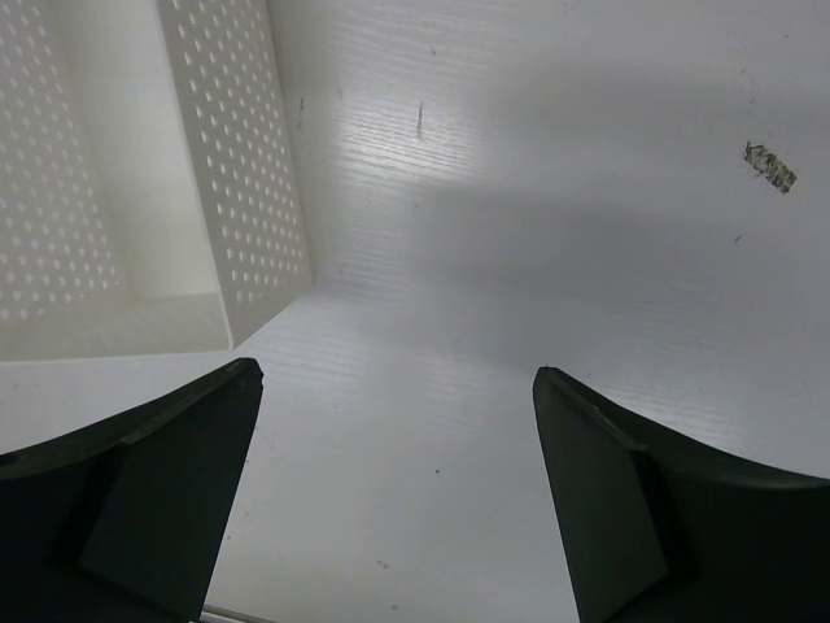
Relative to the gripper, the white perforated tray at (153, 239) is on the left.
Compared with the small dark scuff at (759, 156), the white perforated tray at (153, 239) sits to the left in the photo.
